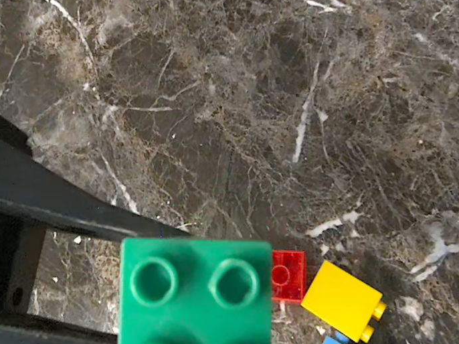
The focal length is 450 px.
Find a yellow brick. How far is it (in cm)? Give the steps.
Position in the image: (344, 302)
Edge pixels: (330, 325), (358, 280)
Size in pixels = sqrt((358 - 330)^2 + (325 - 280)^2) = 53 px
Real size ≈ 3.2 cm
Distance from the camera = focal length * real size / size in pixels = 450 * 3.2 / 53 = 27.2 cm
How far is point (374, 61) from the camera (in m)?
0.36
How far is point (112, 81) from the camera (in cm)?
44.1
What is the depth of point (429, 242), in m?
0.30
